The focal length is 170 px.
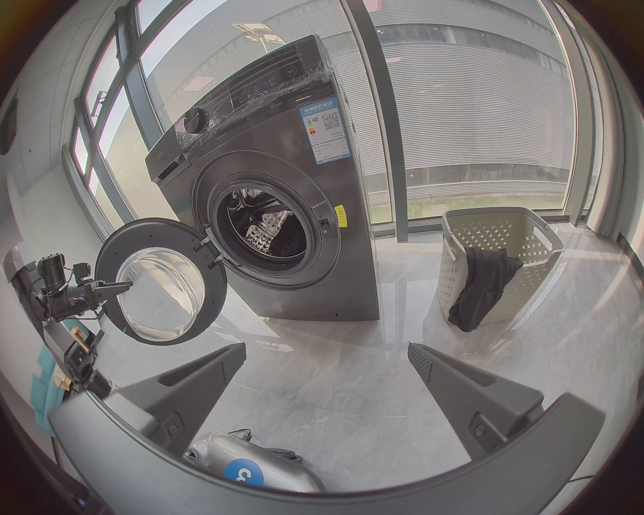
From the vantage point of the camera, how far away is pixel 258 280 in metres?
0.621

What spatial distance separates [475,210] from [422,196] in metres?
0.475

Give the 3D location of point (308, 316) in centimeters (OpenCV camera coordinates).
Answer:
(-6.0, 25.1, 71.6)

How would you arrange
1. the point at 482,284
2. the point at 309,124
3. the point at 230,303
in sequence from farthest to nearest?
1. the point at 230,303
2. the point at 482,284
3. the point at 309,124

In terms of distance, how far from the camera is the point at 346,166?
0.306 meters

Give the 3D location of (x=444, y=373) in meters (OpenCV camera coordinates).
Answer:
(0.058, 0.056, 0.063)

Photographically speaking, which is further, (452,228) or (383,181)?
(383,181)

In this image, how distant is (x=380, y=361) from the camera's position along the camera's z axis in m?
0.540

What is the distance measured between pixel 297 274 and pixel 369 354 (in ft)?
1.288

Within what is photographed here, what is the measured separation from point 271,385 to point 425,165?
126.2 cm

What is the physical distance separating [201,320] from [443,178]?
133.3 cm

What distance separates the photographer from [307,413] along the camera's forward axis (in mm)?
463

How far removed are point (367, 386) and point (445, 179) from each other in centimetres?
106.5

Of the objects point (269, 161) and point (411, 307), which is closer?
point (269, 161)

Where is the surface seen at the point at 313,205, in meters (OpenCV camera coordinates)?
(-0.020, -0.117, 0.385)

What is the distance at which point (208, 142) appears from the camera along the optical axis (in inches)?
11.91

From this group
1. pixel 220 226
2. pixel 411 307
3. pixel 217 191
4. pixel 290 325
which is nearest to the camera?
pixel 217 191

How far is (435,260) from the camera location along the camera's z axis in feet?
2.619

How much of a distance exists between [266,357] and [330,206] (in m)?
0.674

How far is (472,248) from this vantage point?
339mm

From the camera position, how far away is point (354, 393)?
1.582 ft

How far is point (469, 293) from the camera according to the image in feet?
1.157

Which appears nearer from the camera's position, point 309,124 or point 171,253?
point 309,124
